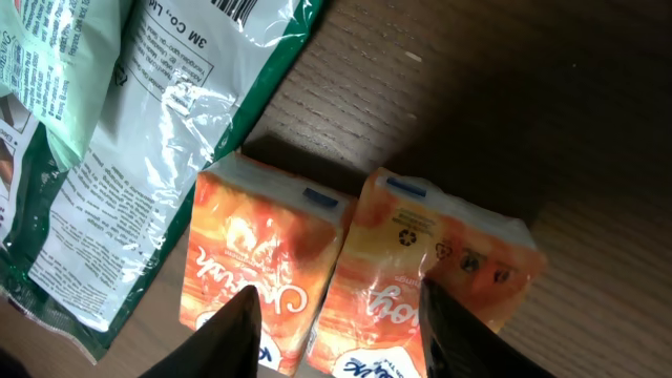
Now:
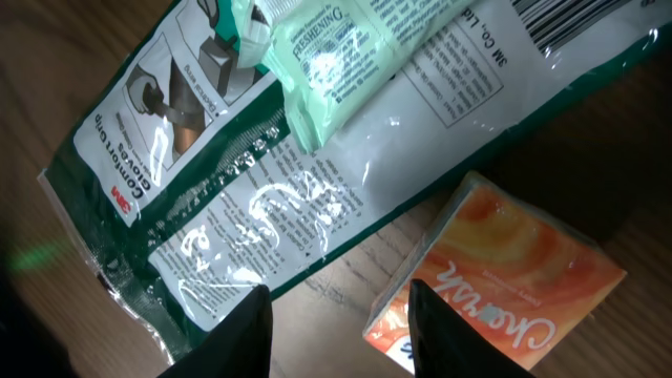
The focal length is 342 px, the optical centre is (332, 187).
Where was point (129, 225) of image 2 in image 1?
[7, 251]
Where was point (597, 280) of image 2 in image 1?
[316, 242]
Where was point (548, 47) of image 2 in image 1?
[239, 19]
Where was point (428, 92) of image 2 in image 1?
[153, 88]
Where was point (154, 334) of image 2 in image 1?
[74, 340]
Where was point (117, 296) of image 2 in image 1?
[30, 315]
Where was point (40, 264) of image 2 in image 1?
out of view
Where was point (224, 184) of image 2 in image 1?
[49, 204]
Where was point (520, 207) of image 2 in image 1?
[237, 185]
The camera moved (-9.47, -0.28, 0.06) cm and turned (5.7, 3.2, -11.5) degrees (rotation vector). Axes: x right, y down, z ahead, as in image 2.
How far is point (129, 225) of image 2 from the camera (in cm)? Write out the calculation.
Match in image 1: (7, 251)
Lens distortion: small
Without the rotation = (7, 251) rotated by (-5.7, -3.2, 11.5) degrees = (-47, 218)
Parallax in x = -47 − 129 = -176 px
Pixels from centre = -47 − 332 = -379 px
Depth = (focal length × move right − pixels from centre × move ahead) / parallax = (342 × (-9.47) − (-379) × 0.06) / (-176) = (-3238.74 − (-22.74)) / (-176) = -3216 / (-176) = 18.3 cm
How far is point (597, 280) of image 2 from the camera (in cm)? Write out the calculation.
Match in image 1: (316, 242)
Lens distortion: small
Without the rotation = (316, 242) rotated by (-5.7, -3.2, 11.5) degrees = (282, 271)
Parallax in x = 282 − 597 = -315 px
Pixels from centre = 282 − 332 = -50 px
Depth = (focal length × move right − pixels from centre × move ahead) / parallax = (342 × (-9.47) − (-50) × 0.06) / (-315) = (-3238.74 − (-3)) / (-315) = -3235.74 / (-315) = 10.3 cm
